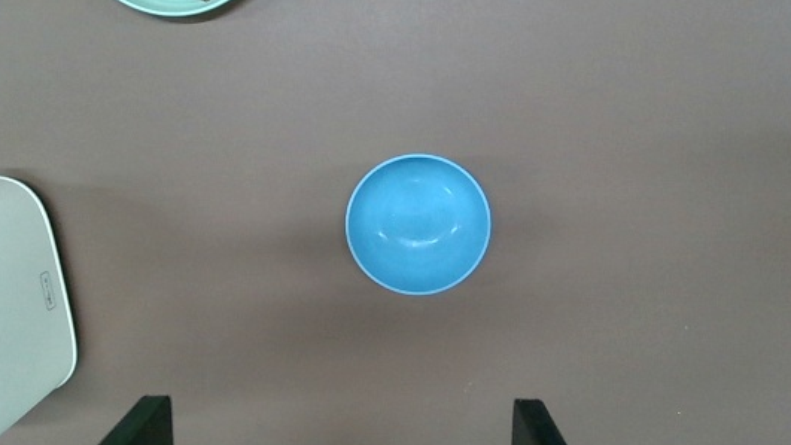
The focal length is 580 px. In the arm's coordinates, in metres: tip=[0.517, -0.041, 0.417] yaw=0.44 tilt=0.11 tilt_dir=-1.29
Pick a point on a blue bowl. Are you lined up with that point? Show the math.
Blue bowl: at (417, 210)
Going straight down, the gripper lands at: (378, 177)
Gap right in the image ≈ 0.038 m
Gap up in the image ≈ -0.036 m
Image right, in the arm's axes = (cos(yaw), sin(yaw)) = (cos(0.44), sin(0.44)) = (0.905, 0.426)
Image up, in the arm's axes = (-sin(yaw), cos(yaw)) = (-0.426, 0.905)
Move = gap right · image right + gap up · image up = 0.038 · (0.905, 0.426) + (-0.036) · (-0.426, 0.905) = (0.050, -0.016) m
Target = tip + move = (0.517, -0.041) + (0.050, -0.016) = (0.567, -0.057) m
Length of the move = √(0.050² + (-0.016)²) = 0.052 m
Lined up (within 0.02 m)? 0.052 ≥ 0.02, so no
